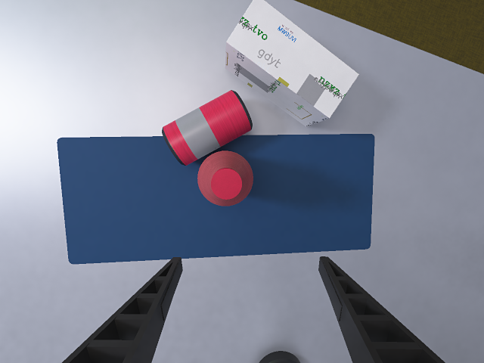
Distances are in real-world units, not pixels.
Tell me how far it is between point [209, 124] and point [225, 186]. 13.5 centimetres
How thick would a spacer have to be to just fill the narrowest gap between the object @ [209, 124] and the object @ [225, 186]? 0.6 centimetres
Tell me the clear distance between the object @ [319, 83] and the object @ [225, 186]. 10.7 centimetres
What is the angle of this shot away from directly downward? 8°
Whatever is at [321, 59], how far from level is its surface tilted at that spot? 0°
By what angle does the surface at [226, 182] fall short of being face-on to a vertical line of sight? 0°
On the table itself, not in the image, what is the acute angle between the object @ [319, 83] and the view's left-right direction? 34°
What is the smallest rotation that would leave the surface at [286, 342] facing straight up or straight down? 0°
